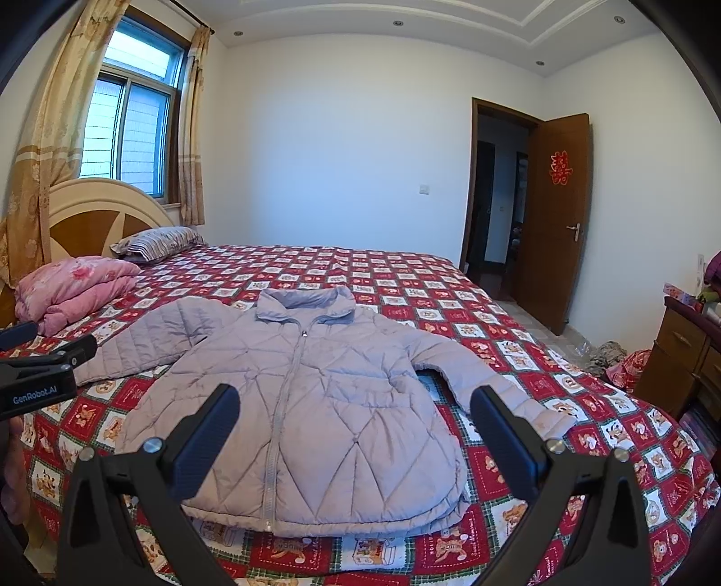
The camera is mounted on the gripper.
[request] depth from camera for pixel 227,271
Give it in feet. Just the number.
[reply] 3.6
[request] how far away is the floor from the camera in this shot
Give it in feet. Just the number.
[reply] 6.3
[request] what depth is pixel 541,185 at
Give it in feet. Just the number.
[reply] 6.8
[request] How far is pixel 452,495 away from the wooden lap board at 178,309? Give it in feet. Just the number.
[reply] no wooden lap board visible
